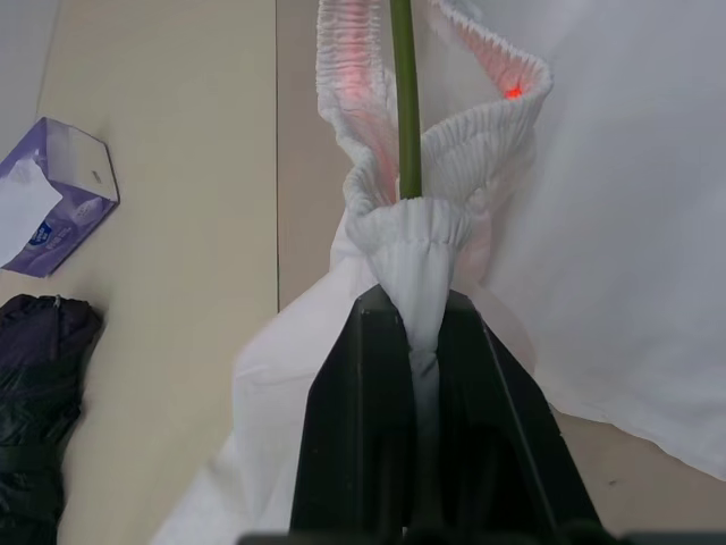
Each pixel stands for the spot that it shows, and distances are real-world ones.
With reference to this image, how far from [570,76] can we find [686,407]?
0.155 m

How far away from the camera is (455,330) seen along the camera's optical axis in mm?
67

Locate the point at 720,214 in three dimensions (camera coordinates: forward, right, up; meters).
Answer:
(0.175, 0.142, 0.024)

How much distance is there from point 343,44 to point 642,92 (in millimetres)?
152

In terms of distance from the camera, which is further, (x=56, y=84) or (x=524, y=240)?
(x=56, y=84)

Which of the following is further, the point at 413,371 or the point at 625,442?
the point at 625,442

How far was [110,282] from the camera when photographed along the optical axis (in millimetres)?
384

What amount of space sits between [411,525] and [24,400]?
14.40 inches

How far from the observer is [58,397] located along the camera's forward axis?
33.7 cm

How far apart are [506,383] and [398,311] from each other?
0.064 feet

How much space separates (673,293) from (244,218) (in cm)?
26.0

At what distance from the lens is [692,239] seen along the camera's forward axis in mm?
177

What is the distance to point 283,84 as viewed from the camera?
34.4 cm

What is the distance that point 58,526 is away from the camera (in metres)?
0.330

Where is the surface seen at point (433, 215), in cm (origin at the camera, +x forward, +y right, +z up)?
(7.1, 1.1, 0.9)

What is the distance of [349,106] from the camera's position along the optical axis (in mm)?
124

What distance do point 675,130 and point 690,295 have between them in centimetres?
7.3

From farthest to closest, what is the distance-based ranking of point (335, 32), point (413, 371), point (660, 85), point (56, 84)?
point (56, 84)
point (660, 85)
point (335, 32)
point (413, 371)

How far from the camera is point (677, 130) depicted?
0.191m

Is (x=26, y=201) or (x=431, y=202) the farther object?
(x=26, y=201)

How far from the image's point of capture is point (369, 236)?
75mm

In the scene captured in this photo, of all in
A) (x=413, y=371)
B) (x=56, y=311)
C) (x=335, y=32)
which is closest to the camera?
(x=413, y=371)

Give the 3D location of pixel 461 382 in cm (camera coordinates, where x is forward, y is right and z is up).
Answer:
(6.1, 1.3, -1.5)
